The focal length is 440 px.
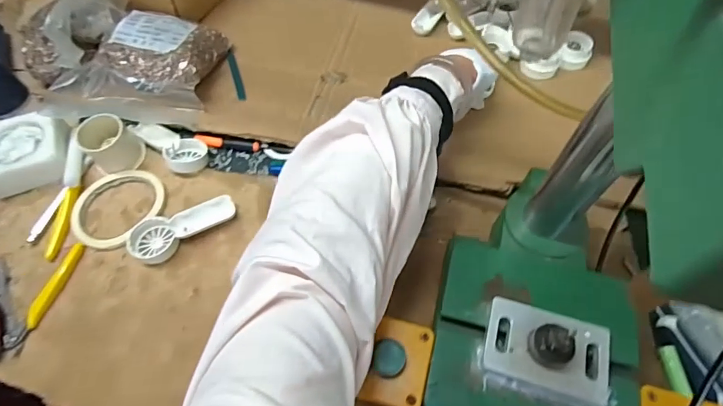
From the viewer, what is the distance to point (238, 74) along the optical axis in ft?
1.917

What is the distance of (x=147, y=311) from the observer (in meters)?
0.442

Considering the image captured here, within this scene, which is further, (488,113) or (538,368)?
(488,113)

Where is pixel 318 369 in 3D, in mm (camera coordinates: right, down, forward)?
(-22, 84, 222)

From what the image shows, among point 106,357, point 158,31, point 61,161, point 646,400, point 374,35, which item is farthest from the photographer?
point 374,35

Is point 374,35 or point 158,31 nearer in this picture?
point 158,31

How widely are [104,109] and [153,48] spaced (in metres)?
0.098

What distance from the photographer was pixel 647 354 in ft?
1.367

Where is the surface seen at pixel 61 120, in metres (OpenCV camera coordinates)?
(-0.354, -0.098, 0.522)

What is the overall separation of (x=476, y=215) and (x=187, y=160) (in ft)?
1.109

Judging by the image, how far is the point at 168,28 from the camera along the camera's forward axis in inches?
21.92

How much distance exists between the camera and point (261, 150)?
1.751ft

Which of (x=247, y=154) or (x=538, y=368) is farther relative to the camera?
(x=247, y=154)

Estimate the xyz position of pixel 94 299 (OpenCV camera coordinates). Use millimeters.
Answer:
(-267, 97, 443)

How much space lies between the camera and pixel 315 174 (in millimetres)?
324

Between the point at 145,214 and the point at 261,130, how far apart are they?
0.163 m

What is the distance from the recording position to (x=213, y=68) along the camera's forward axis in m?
0.563

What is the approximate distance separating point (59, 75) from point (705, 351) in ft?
2.429

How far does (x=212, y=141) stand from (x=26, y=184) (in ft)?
0.692

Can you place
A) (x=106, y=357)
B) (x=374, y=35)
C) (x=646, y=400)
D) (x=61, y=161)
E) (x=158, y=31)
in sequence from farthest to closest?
(x=374, y=35)
(x=158, y=31)
(x=61, y=161)
(x=106, y=357)
(x=646, y=400)

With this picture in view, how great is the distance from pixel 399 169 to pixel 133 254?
312 mm

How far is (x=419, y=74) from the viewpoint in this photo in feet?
1.370

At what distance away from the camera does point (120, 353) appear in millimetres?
421
